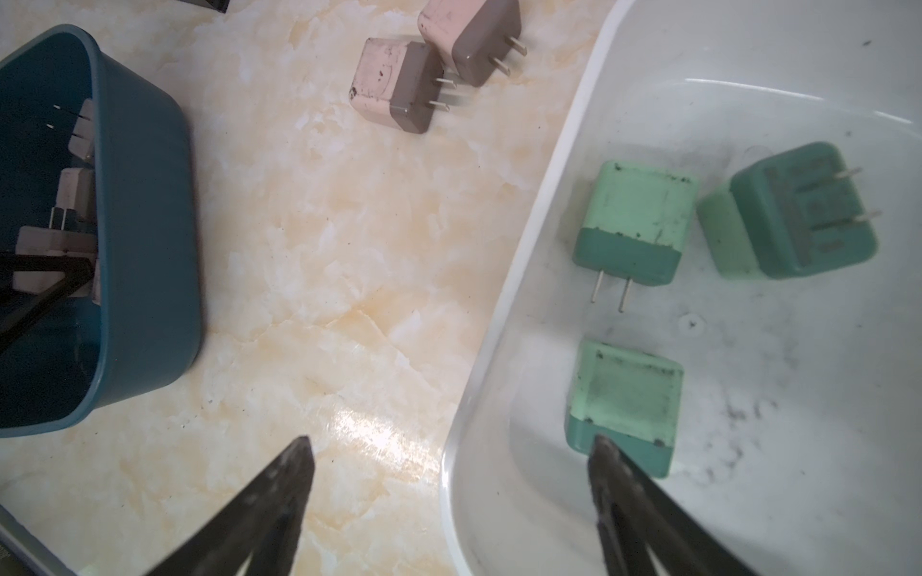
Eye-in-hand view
[request] Estimate how much forward motion is left before the fingertips draw even with the white plastic tub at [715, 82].
[reply] Still 13 cm.
[request] In this picture, how far from the camera is the green plug at [625, 390]?
[reply] I'd estimate 14 cm.
[request] Please state the horizontal and vertical adjustment that aligns the gripper's axis with the white plastic tub.
[reply] Move 13 cm to the right and 10 cm up to align with the white plastic tub.
[request] Looking at this frame, should the TCP go left to align with the green plug at [625, 390]?
[reply] no
